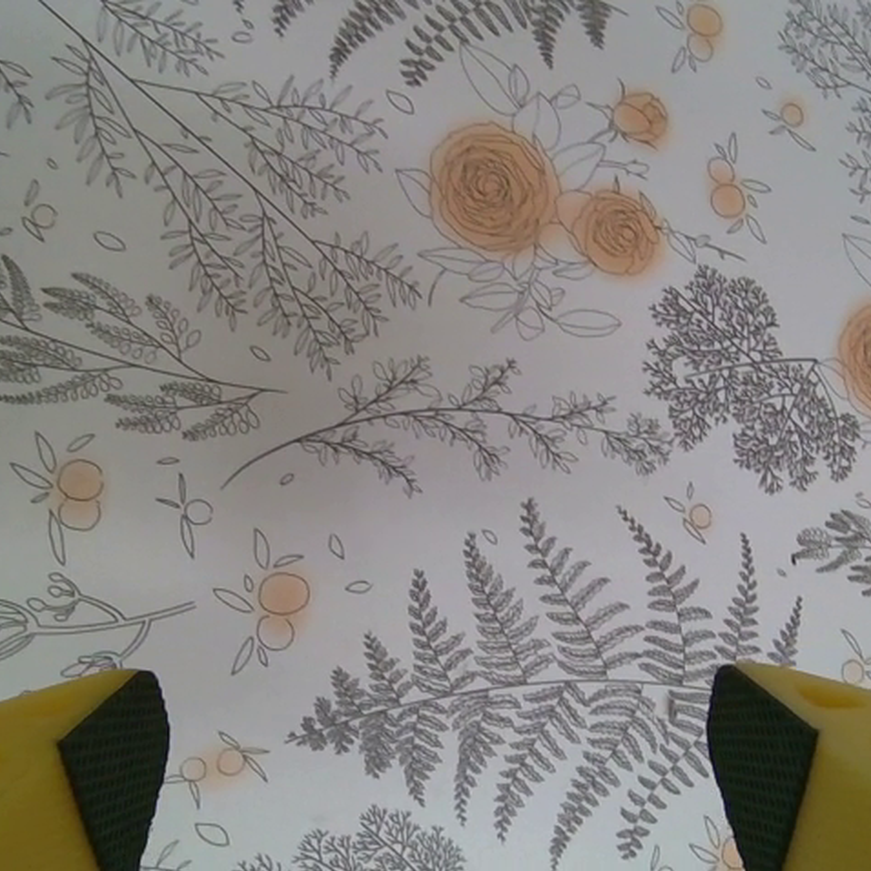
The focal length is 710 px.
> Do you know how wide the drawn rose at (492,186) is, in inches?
1.5 inches.
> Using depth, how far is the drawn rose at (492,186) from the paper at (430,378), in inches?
2.4 inches.
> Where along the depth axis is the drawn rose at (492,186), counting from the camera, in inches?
8.2 inches.
